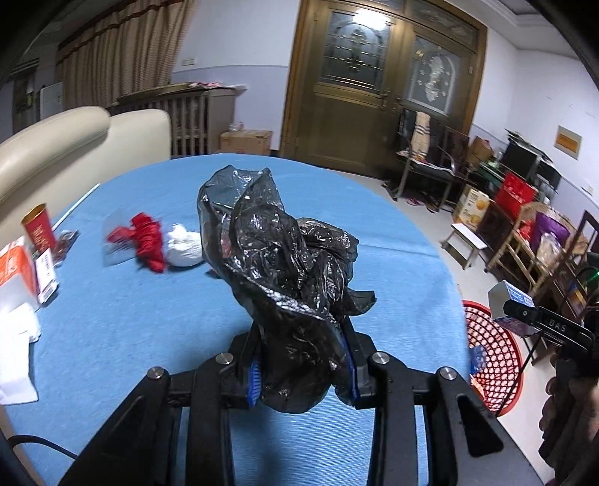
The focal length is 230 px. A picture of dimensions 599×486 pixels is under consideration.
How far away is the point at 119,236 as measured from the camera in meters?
0.266

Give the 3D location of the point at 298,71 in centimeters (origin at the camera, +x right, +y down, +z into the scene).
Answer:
(-0.1, -193.8, 183.7)

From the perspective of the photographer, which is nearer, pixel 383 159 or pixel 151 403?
pixel 151 403

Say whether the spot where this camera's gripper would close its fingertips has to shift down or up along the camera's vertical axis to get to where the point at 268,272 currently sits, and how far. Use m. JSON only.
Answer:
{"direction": "up", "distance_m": 0.029}

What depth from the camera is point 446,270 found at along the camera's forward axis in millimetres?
347

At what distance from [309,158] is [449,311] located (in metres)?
2.563

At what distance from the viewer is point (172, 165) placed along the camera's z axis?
0.565 meters

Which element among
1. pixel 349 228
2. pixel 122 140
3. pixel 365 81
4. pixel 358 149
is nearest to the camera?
pixel 349 228

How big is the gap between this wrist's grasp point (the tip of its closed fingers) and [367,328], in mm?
143

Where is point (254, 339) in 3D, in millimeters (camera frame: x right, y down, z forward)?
(-17, 33, 87)

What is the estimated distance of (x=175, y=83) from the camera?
1.849m

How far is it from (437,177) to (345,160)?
1092 mm

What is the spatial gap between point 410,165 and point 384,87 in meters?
0.997

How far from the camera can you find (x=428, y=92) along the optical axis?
1.815m

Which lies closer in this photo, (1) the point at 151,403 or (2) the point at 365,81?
(1) the point at 151,403

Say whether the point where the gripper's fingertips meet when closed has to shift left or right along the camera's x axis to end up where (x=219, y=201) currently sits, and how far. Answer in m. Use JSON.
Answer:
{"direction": "left", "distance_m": 0.032}

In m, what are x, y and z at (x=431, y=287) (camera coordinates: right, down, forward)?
(0.201, 0.047, 0.303)

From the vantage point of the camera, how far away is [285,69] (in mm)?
1822

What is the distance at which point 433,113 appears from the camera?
1.968 meters

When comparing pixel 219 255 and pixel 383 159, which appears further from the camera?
pixel 383 159

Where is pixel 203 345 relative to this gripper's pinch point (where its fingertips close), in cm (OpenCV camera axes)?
(-9.3, 5.3, 7.1)

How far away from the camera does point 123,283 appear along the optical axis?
9.36 inches

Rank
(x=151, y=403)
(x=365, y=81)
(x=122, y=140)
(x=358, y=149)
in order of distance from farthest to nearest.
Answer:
(x=358, y=149)
(x=365, y=81)
(x=122, y=140)
(x=151, y=403)

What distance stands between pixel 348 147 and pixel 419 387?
8.936 ft

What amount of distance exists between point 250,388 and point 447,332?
0.905 feet

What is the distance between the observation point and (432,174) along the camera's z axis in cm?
181.7

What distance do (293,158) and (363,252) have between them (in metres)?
2.462
